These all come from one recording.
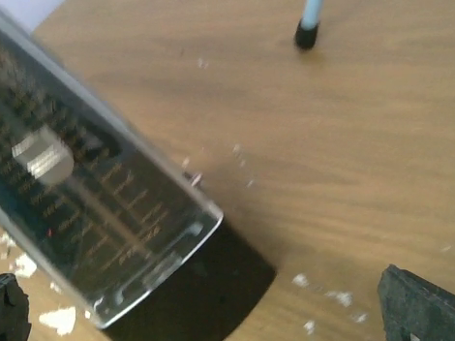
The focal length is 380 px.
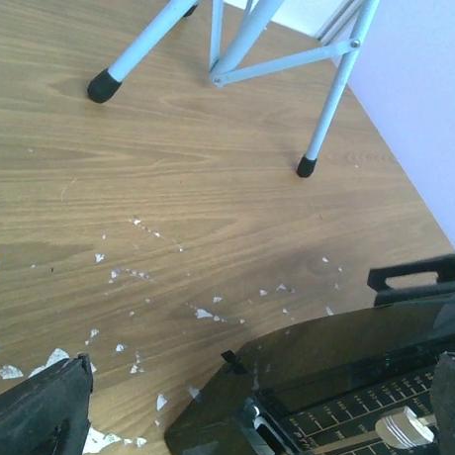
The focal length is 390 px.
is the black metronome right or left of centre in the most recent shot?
Right.
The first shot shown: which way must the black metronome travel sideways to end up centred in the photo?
Right.
